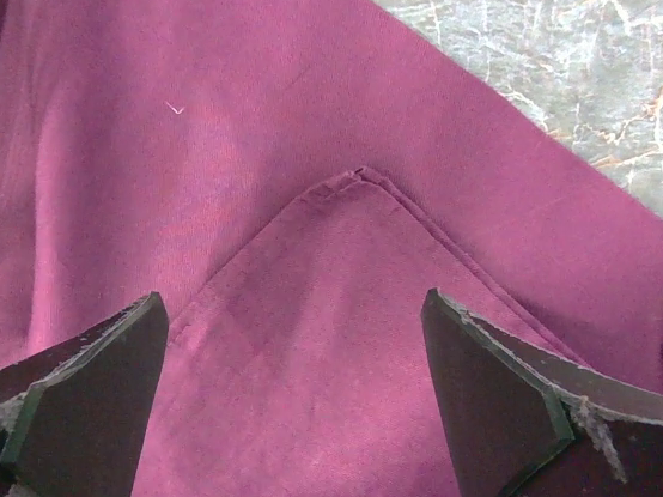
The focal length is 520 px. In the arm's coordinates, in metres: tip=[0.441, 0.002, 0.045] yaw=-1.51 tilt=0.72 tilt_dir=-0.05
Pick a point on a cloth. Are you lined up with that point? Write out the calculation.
Cloth: pixel (205, 83)
Spot straight below the gripper: (285, 277)
Gap right in the image ~ -0.026 m
Gap up in the image ~ 0.066 m
Image right, in the arm's axes = (cos(yaw), sin(yaw)) = (cos(-1.51), sin(-1.51)) = (0.061, -0.998)
Image up, in the arm's axes = (-sin(yaw), cos(yaw)) = (0.998, 0.061)
Move = gap right * image right + gap up * image up = -0.026 * (0.061, -0.998) + 0.066 * (0.998, 0.061) = (0.064, 0.030) m
New position = tip + move = (0.441, 0.002) + (0.064, 0.030) = (0.505, 0.032) m
Length of the move = sqrt(0.064**2 + 0.030**2) = 0.071 m
Lined up (within 0.02 m)? 0.071 >= 0.02, so no
